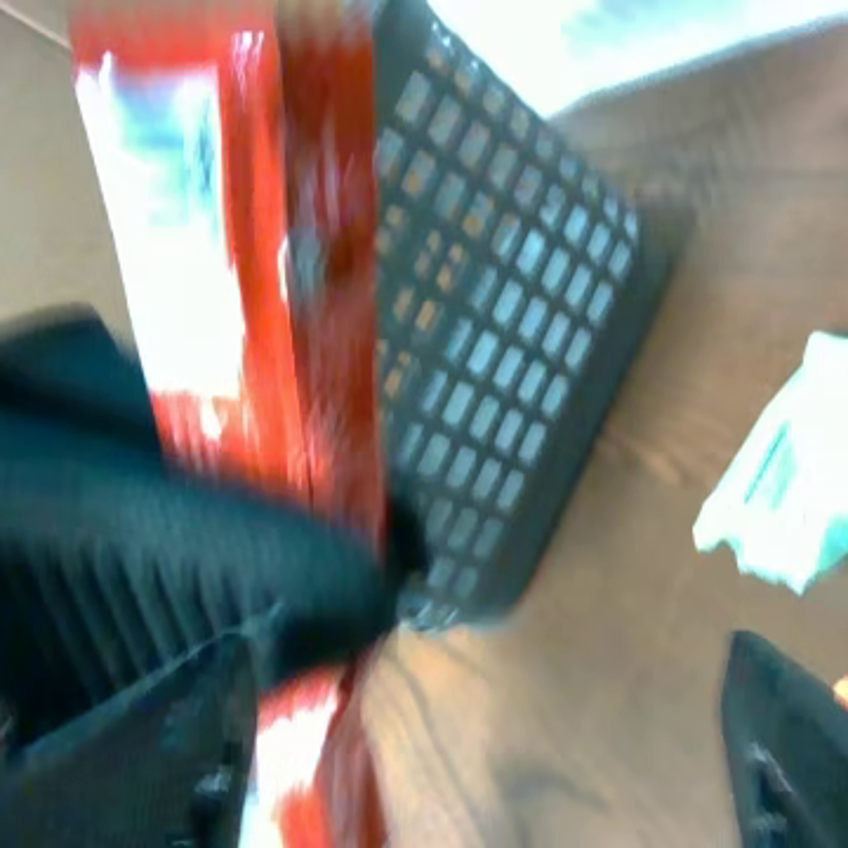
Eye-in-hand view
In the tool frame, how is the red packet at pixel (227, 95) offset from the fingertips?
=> left: 2.6 centimetres, up: 6.9 centimetres and forward: 1.5 centimetres
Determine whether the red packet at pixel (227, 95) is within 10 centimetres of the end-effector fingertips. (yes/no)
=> yes
